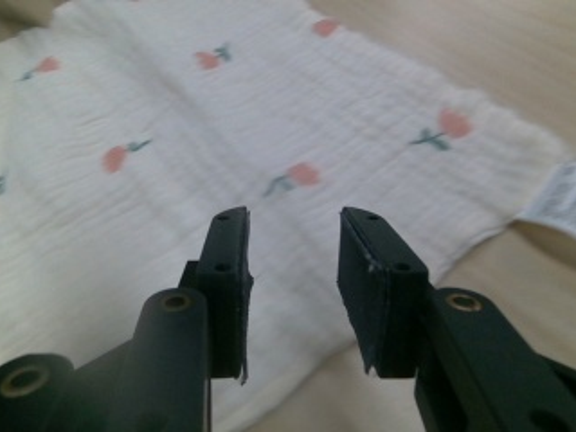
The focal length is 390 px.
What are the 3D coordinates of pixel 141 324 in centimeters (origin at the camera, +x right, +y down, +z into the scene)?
(-2.4, 1.7, 6.1)

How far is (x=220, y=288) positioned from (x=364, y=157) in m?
0.125

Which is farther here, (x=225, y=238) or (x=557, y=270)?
(x=557, y=270)

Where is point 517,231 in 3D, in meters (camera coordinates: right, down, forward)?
(0.089, 0.006, 0.158)

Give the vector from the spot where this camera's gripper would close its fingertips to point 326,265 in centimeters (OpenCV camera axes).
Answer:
(1.4, 1.3, 4.2)

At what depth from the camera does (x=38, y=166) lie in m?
0.191

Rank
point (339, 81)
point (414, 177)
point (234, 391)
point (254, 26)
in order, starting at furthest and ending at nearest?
1. point (254, 26)
2. point (339, 81)
3. point (414, 177)
4. point (234, 391)

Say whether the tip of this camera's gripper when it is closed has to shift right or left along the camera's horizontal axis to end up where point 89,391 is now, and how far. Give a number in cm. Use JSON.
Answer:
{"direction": "left", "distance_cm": 2.9}

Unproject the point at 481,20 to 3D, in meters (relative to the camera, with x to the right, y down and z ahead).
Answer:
(0.108, -0.110, 0.226)

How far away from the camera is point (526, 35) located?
0.711 feet

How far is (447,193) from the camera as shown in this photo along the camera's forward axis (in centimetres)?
16.9

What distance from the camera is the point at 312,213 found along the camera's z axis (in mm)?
168

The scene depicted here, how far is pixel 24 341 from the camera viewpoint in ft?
0.474

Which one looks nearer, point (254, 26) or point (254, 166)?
point (254, 166)

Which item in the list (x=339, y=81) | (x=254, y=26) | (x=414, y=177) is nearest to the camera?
(x=414, y=177)

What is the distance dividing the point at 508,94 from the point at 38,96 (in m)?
0.254

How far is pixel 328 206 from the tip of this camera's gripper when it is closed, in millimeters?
59

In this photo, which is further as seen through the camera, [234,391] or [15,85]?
[15,85]

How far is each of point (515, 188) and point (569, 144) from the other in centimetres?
3.6

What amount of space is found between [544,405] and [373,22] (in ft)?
0.751

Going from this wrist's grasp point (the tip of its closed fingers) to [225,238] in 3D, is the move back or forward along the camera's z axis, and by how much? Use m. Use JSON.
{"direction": "back", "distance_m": 0.026}

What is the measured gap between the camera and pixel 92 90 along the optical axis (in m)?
0.215

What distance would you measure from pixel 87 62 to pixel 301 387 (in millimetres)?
219

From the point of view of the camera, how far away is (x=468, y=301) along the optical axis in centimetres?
7.1

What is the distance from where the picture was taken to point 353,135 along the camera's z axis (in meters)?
0.188

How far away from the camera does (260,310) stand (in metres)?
0.147

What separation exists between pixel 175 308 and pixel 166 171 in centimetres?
13.0
